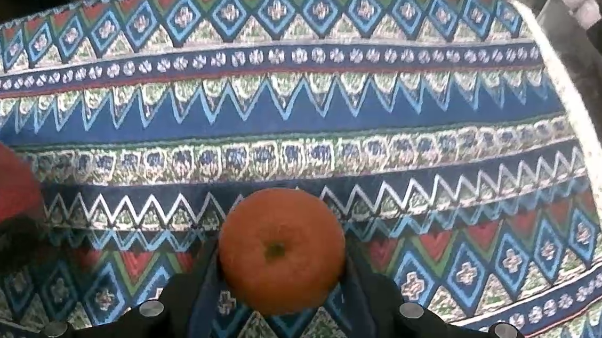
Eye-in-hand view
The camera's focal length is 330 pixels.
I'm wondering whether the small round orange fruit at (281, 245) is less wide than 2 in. yes
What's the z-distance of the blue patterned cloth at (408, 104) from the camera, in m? 0.220 m
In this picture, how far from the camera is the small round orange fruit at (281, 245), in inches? 3.6 in
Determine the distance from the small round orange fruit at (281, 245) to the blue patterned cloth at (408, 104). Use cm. 17.2 cm
